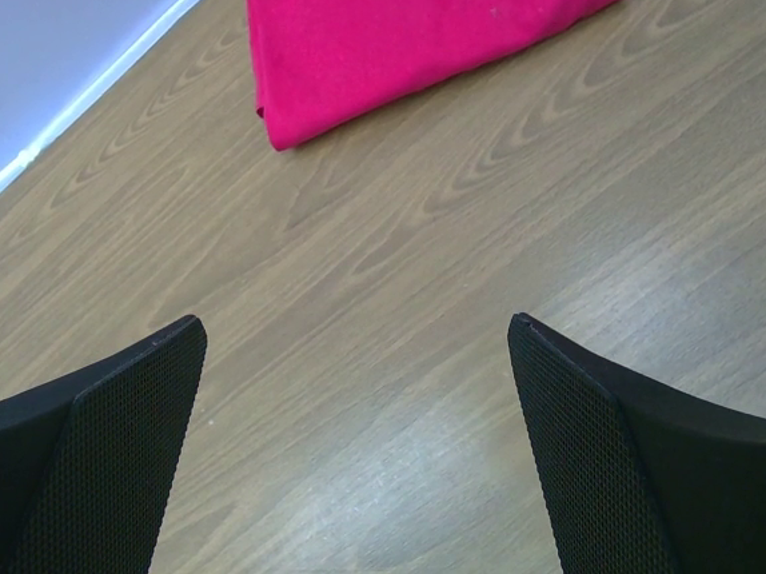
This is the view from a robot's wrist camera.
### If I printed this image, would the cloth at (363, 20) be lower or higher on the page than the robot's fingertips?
higher

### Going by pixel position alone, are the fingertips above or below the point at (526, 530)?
above

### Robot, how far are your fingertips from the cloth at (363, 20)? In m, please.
0.265 m

